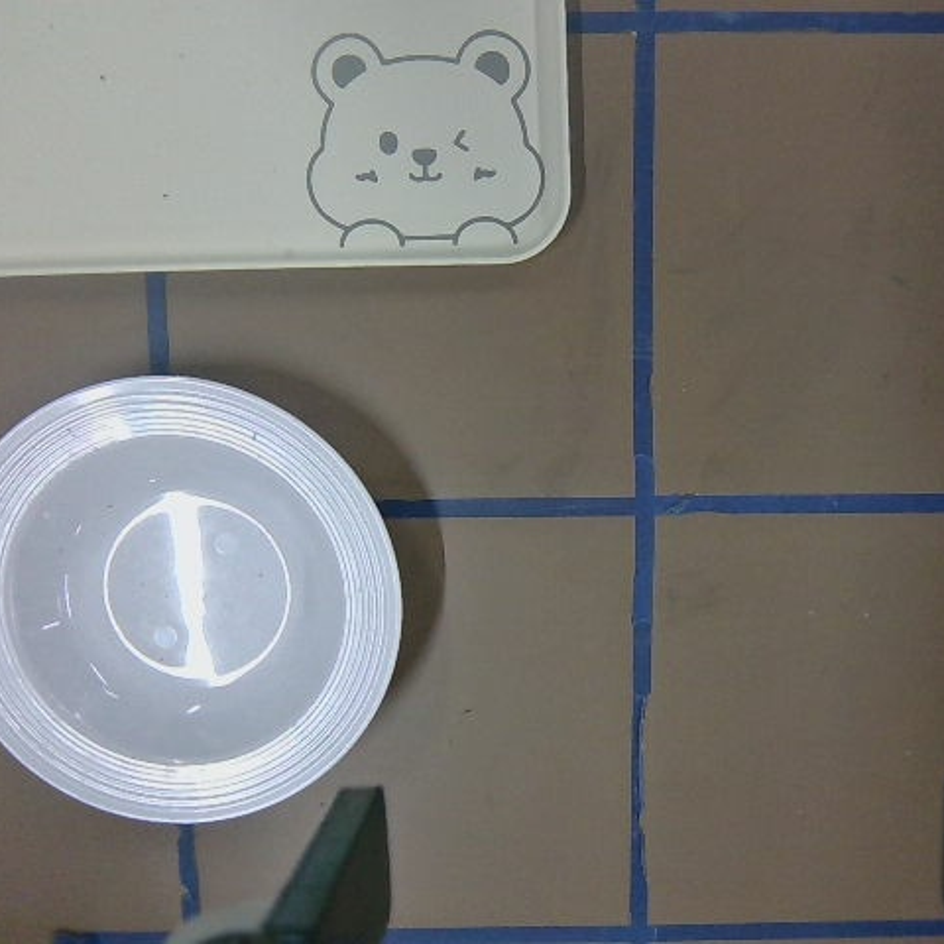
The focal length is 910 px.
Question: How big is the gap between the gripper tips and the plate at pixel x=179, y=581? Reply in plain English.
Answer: Distance from the claw tips to the plate at pixel x=179, y=581 is estimated at 380mm.

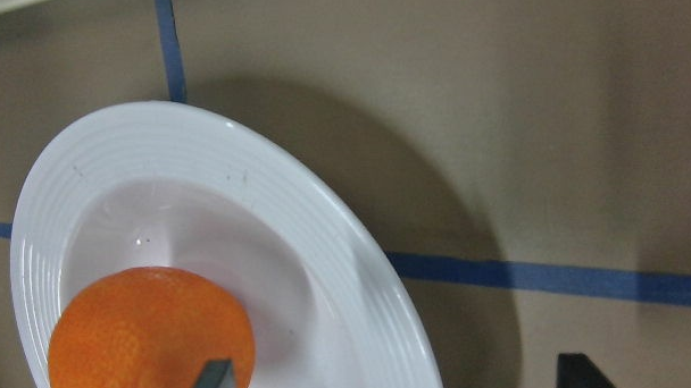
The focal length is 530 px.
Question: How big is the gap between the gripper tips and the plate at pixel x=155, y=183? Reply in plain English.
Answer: Distance from the claw tips to the plate at pixel x=155, y=183 is estimated at 117mm.

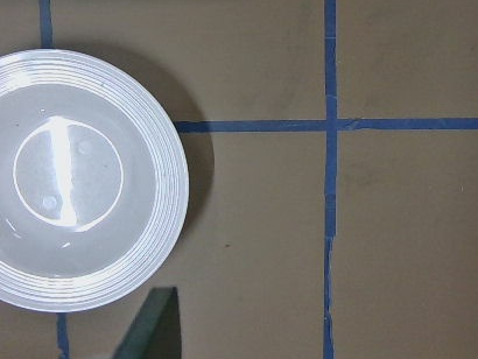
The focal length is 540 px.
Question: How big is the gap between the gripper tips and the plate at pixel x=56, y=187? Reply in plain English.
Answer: Distance from the claw tips to the plate at pixel x=56, y=187 is estimated at 386mm.

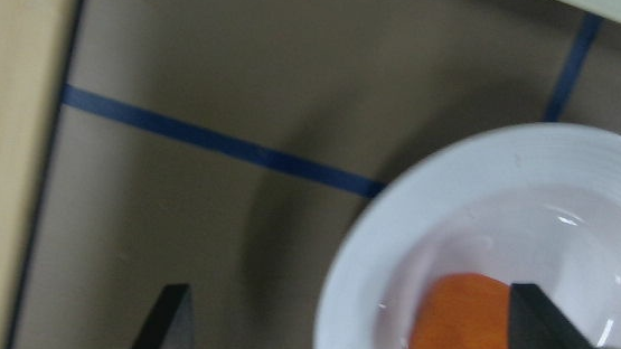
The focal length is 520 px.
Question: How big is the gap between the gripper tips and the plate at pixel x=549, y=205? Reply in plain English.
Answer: Distance from the claw tips to the plate at pixel x=549, y=205 is estimated at 149mm.

